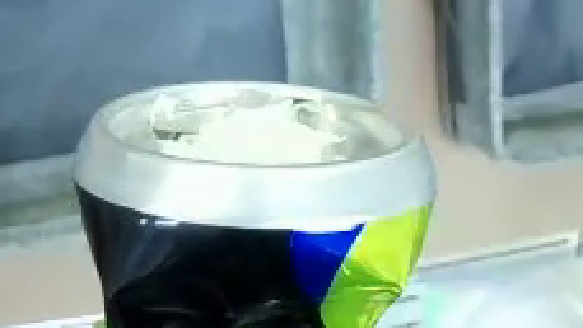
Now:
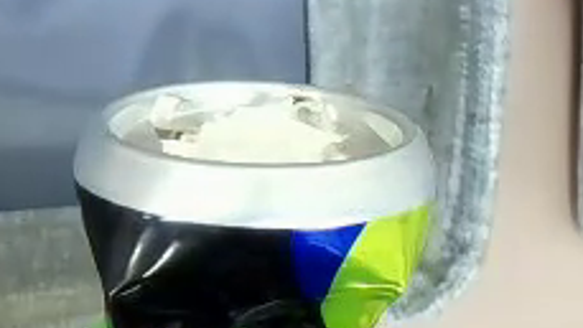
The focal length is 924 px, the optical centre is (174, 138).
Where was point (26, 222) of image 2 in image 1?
hidden
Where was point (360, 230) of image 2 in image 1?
moved
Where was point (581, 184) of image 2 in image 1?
[446, 112]
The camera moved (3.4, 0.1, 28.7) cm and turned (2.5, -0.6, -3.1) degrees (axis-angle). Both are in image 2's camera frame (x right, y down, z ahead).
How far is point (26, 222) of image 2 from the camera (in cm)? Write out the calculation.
In image 1: hidden, so can't triangulate
Estimated depth ≈ 32.8 cm
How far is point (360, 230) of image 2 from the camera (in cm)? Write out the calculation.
In image 1: it moved, so can't triangulate
Estimated depth ≈ 10.9 cm
